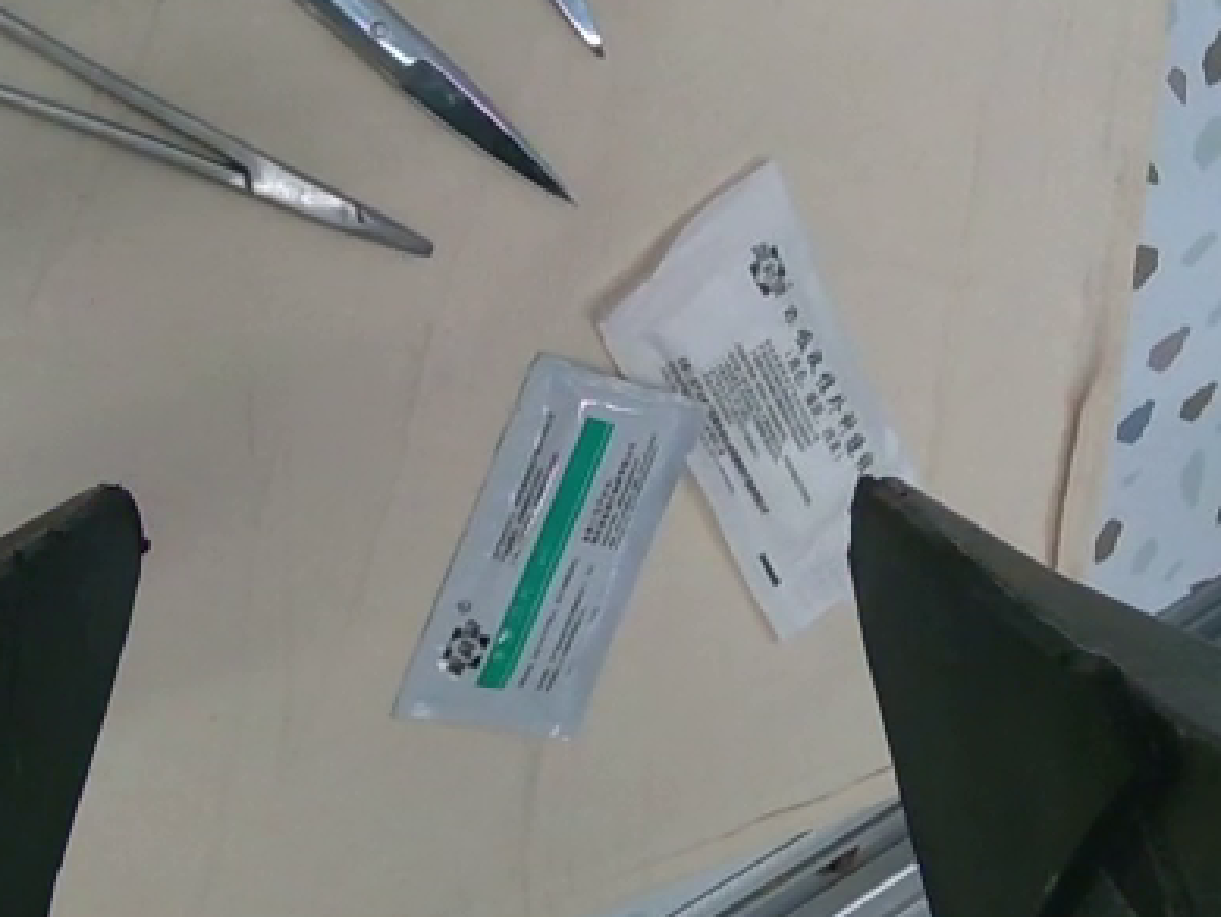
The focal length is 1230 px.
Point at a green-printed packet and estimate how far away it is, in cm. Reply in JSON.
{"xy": [594, 444], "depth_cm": 29.0}
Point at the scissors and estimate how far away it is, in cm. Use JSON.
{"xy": [205, 152], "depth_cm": 23.1}
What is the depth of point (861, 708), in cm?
36.4
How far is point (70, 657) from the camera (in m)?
0.12
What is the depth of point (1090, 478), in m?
0.39
